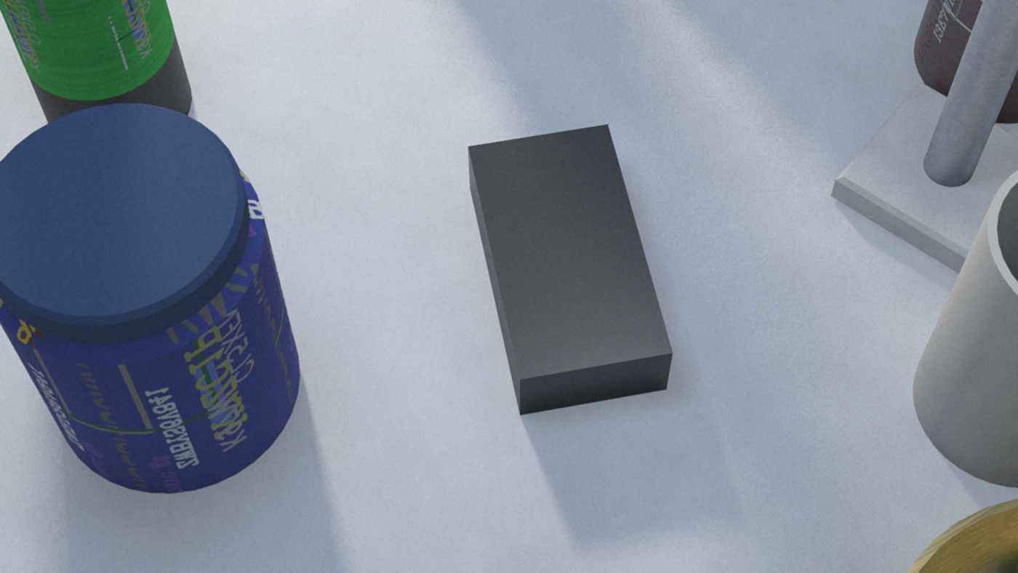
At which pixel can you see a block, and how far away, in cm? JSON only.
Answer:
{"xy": [568, 270], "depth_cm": 57.3}

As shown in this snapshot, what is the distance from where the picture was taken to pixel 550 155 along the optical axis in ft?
1.970

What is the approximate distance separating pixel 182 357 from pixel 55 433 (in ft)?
0.386

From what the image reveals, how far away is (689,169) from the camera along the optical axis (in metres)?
0.631

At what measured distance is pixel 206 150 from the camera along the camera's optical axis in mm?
488

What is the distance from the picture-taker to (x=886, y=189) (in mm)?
608

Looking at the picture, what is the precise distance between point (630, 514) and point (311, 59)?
244 mm

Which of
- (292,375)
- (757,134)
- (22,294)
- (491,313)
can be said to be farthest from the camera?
(757,134)

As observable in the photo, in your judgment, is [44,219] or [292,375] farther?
[292,375]

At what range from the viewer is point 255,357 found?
51.3 centimetres

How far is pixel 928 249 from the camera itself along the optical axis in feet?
1.983

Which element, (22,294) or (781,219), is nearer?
(22,294)

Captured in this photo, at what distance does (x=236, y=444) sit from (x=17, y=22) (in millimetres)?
176

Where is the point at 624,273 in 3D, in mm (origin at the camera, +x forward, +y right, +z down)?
(572, 43, -5)

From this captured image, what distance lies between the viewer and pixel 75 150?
48.8cm

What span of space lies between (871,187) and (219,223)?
0.266 meters

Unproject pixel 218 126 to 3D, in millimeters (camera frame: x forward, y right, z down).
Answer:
(644, -120, -66)

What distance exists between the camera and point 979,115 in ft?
1.868
